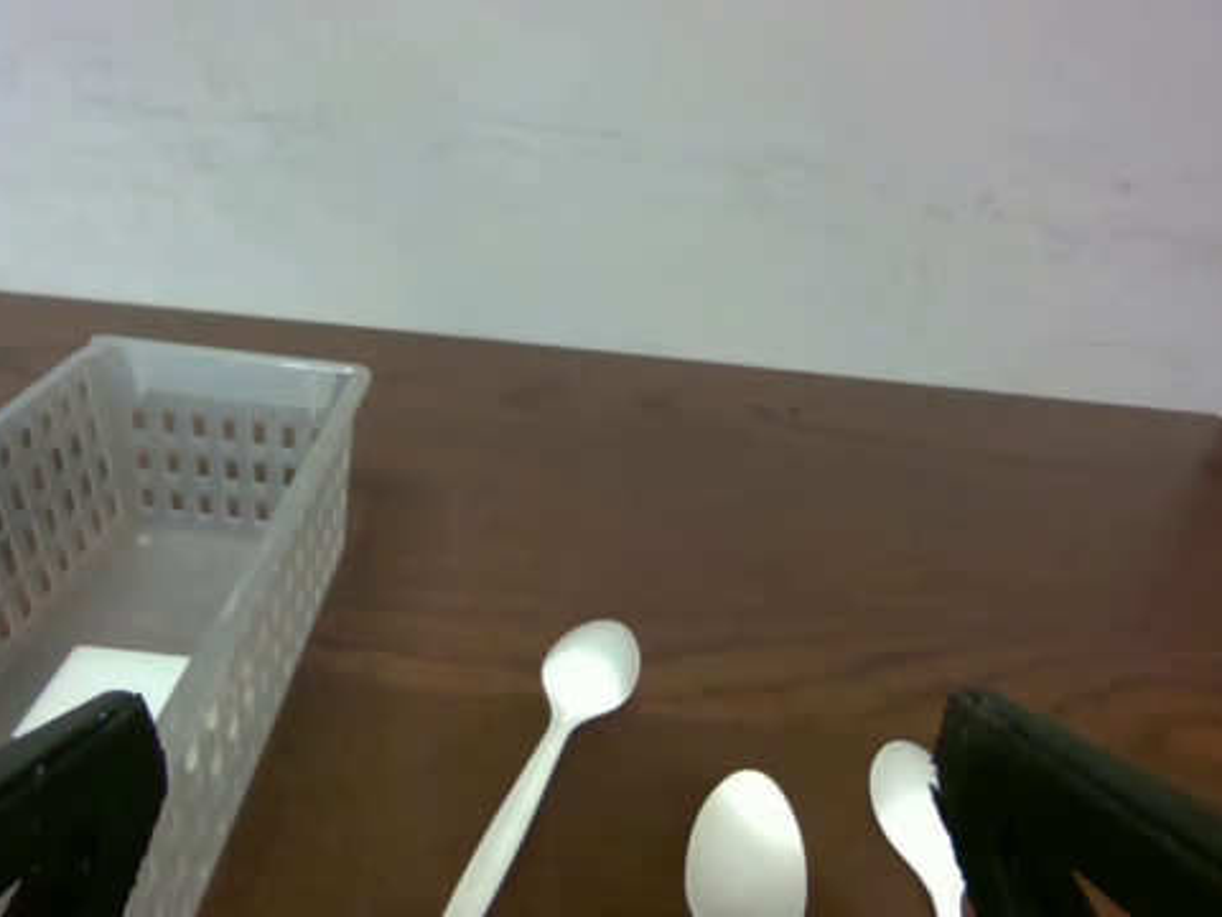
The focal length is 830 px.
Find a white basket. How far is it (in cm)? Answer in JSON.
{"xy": [123, 523], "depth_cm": 38.2}
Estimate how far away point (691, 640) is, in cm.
36.3
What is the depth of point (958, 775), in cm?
9.1
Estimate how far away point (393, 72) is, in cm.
52.4
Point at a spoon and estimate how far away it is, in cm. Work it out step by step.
Location: (747, 854)
Edges: (691, 843), (800, 843)
Span in pixels = 800 - 691 = 109 px
Real span ~ 3.6 cm
Distance from the camera = focal length * real span / span in pixels = 830 * 3.6 / 109 = 27.4 cm
